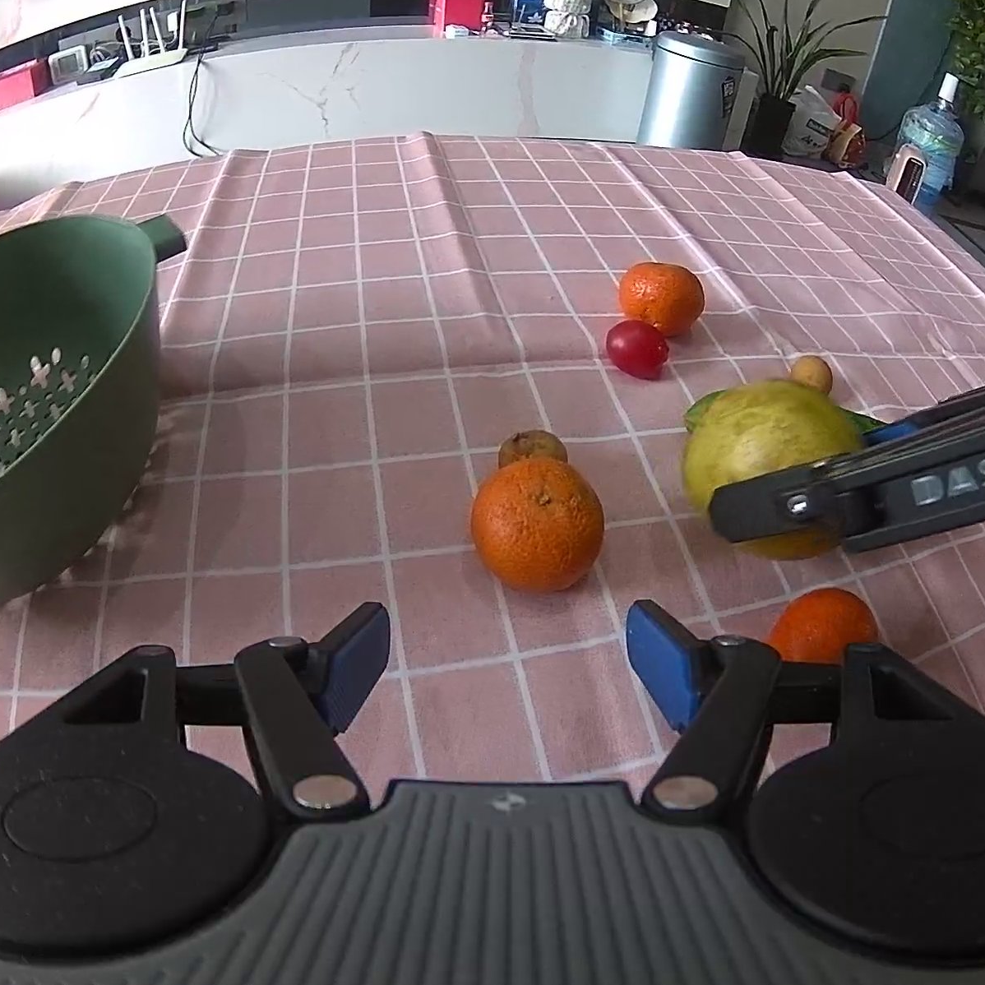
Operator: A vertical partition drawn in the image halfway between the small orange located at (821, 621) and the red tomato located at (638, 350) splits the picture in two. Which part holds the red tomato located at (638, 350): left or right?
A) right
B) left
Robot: B
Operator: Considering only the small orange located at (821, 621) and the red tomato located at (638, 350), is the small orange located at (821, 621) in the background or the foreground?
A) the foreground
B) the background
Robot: A
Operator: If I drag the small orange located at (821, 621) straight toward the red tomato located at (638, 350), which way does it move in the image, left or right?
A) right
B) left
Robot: B
